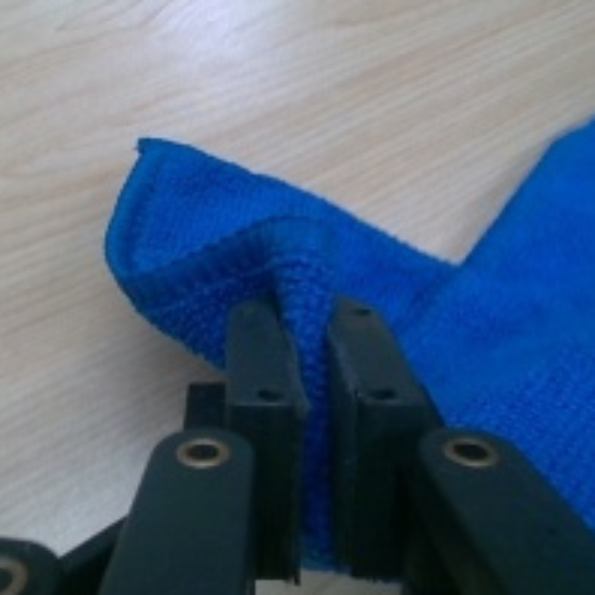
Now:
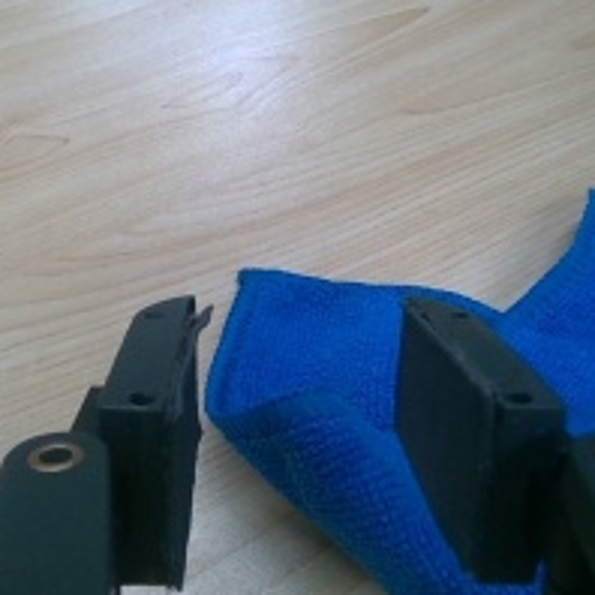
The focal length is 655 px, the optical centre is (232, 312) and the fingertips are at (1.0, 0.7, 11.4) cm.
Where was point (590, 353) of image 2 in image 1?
[558, 283]
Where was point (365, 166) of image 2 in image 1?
[288, 87]
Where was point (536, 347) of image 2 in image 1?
[488, 293]
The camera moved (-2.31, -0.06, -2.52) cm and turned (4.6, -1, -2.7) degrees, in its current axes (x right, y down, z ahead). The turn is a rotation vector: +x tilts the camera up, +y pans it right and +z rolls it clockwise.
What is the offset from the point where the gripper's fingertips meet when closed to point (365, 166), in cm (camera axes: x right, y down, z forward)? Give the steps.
In image 1: (288, 87)
Lens distortion: small
Corrected for the turn = (288, 87) rotated by (-4.6, 1, 2.7) degrees = (307, 147)
Disparity in x = 307 − 365 = -58 px
Pixels from centre = 307 − 232 = 75 px
Depth = (focal length × move right − pixels from centre × move ahead) ÷ disparity = (655 × (-2.31) − 75 × (-2.52)) ÷ (-58) = (-1513.05 − (-189)) ÷ (-58) = -1324.05 ÷ (-58) = 22.8 cm
Right of the camera = (x − centre x) × depth ÷ focal length = (365 − 232) × 22.8 ÷ 655 = 4.6 cm
Down from the camera = (y − centre y) × depth ÷ focal length = (166 − 312) × 22.8 ÷ 655 = -5.1 cm
Offset = (right, down, depth) − fingertips = (4.6, -5.1, 22.8) − (1.0, 0.7, 11.4) = (3.6, -5.8, 11.4) cm
Between the fingers? no
